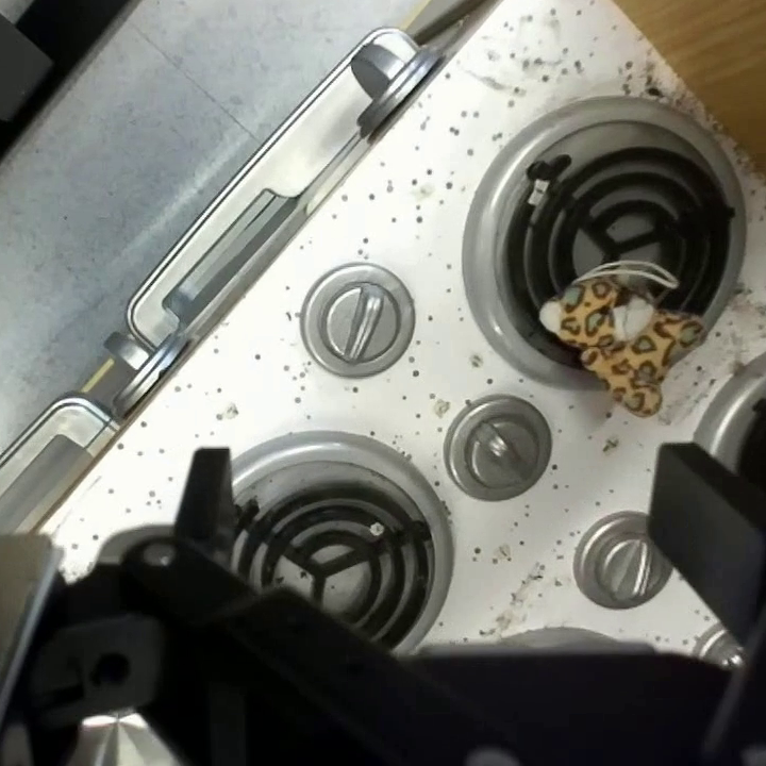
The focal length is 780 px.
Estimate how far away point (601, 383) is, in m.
0.380
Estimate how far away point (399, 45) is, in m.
0.384
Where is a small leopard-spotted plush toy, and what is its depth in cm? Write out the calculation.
Pixel: (633, 338)
Edge pixels: (556, 298), (670, 368)
Apparent span = √((670 − 556)² + (368 − 298)²) = 134 px
Actual span ≈ 5.8 cm
Distance from the camera = focal length × actual span ÷ apparent span = 780 × 5.8 ÷ 134 = 33.8 cm
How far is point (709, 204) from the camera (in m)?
0.358
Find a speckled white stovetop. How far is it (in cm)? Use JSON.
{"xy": [556, 51], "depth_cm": 34.8}
